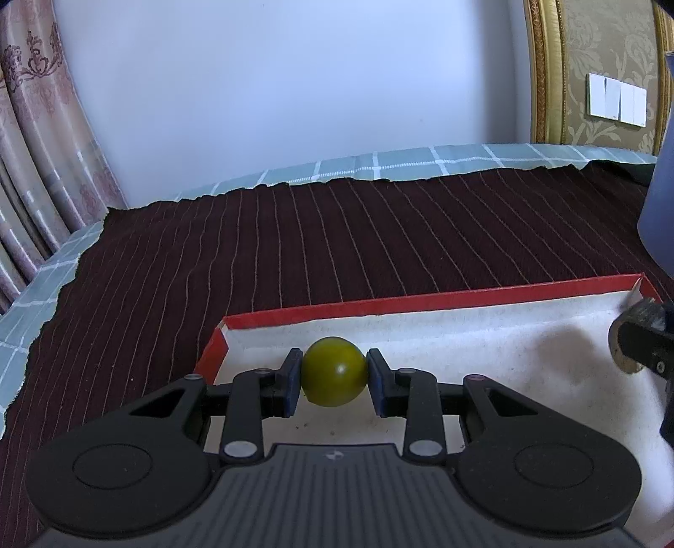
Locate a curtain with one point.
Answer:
(38, 148)

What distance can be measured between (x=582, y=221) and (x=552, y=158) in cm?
18.9

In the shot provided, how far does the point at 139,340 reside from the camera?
9.79 inches

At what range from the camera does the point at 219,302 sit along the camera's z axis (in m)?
0.27

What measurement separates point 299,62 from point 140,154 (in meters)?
0.56

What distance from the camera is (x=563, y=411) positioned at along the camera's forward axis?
134mm

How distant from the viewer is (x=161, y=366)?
8.75 inches

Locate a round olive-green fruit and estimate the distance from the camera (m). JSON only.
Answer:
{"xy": [334, 371], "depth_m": 0.126}

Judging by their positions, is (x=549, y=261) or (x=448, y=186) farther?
(x=448, y=186)

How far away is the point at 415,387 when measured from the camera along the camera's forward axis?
9.0 cm

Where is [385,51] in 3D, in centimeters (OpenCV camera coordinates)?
(10.5, -46.9, 51.5)

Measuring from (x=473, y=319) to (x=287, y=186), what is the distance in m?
0.31

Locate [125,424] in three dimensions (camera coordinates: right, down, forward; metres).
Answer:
(-0.052, 0.036, 0.060)

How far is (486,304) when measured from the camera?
0.18 metres

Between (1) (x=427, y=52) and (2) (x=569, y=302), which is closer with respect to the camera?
(2) (x=569, y=302)

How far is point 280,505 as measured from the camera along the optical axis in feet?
0.15

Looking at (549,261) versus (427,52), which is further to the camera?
(427,52)

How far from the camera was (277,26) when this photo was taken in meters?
0.50

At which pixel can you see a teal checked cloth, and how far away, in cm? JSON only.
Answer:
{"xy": [379, 165], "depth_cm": 42.2}

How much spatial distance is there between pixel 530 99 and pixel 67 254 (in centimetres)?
96.8
